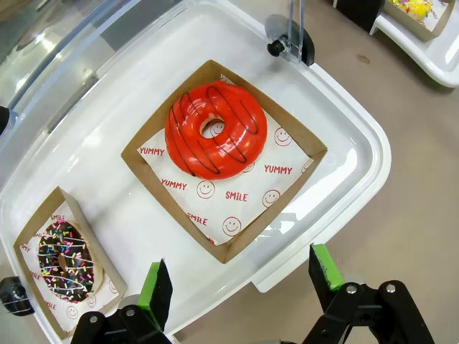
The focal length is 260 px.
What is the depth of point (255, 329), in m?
0.227
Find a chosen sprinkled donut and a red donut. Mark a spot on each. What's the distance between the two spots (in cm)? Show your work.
Chosen sprinkled donut: pixel (70, 274), depth ≈ 23.3 cm
Red donut: pixel (220, 157), depth ≈ 21.6 cm
Difference across the image ≈ 20.7 cm
Depth difference = 23.3 − 21.6 = 1.7 cm
Straight-line distance = √(difference across the image² + depth difference²) = √(20.7² + 1.7²) = 20.8 cm
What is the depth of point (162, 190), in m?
0.235
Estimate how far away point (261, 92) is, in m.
0.225
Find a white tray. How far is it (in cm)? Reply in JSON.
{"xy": [77, 159], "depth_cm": 27.1}
